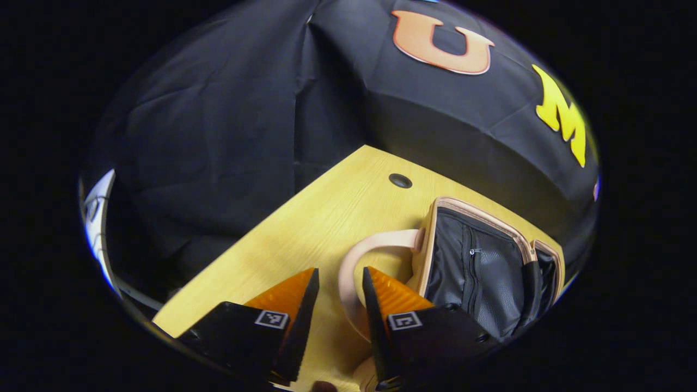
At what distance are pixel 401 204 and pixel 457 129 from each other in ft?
0.88

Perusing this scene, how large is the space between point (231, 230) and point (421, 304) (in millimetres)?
571

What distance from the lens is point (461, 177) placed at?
39.5 centimetres

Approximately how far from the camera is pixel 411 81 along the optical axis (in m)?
0.30

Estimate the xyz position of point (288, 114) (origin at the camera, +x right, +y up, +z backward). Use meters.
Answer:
(-0.157, 0.247, -0.384)

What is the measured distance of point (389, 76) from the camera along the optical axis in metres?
0.32

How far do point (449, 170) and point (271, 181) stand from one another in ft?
1.64

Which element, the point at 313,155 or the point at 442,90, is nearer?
the point at 442,90

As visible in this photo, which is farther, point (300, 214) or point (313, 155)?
point (313, 155)

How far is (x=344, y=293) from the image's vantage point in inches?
4.90

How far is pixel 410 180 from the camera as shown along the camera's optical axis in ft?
1.15

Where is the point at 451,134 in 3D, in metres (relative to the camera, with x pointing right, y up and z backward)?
(0.253, 0.177, -0.343)

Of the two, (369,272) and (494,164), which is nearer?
(369,272)

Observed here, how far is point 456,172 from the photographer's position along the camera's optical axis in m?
0.40

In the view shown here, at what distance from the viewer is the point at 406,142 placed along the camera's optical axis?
0.41 metres

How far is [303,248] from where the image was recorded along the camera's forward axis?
0.19 meters

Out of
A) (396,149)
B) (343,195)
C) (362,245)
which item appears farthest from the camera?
(396,149)

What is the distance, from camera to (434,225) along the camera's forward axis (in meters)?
0.17

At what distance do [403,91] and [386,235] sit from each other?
0.38m

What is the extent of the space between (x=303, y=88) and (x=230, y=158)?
0.928 ft

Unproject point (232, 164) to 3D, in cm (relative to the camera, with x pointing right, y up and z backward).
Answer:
(-30.3, 9.9, -37.0)

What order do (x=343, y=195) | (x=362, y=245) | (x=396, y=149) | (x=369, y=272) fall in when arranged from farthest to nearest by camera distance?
(x=396, y=149) > (x=343, y=195) > (x=362, y=245) > (x=369, y=272)

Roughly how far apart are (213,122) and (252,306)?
417 mm
